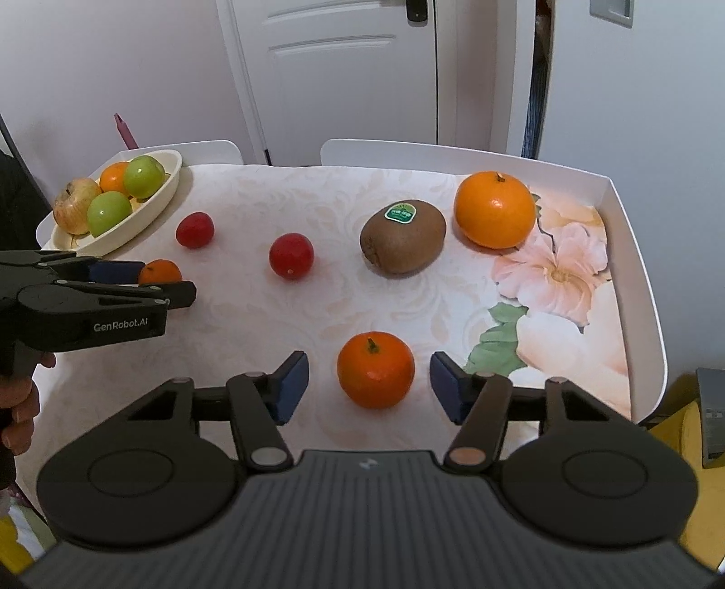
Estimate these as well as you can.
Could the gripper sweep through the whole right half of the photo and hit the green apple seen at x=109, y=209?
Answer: No.
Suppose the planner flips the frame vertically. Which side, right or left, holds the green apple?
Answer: Left.
